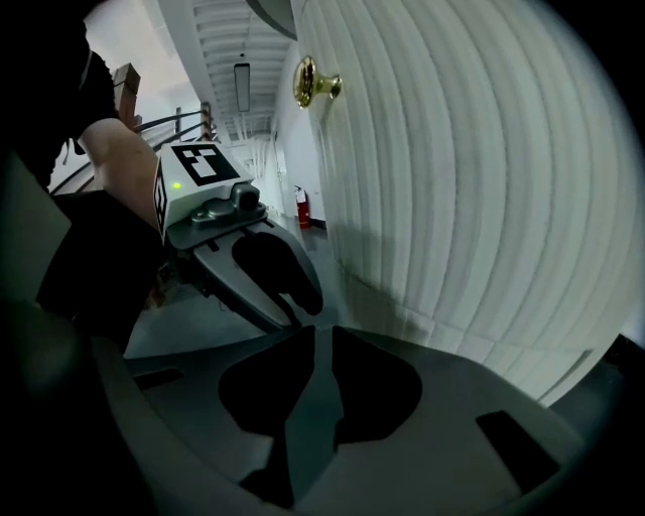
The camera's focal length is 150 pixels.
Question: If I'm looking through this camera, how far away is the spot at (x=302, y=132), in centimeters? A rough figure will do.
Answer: 145 centimeters

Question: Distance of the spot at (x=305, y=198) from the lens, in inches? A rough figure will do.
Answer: 71 inches

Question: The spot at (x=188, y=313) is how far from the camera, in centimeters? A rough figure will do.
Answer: 45 centimeters

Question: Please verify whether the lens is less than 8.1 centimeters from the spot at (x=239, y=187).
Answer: No

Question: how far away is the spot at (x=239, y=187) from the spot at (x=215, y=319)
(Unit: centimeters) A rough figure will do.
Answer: 51 centimeters

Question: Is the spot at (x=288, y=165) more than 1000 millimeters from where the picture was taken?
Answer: Yes

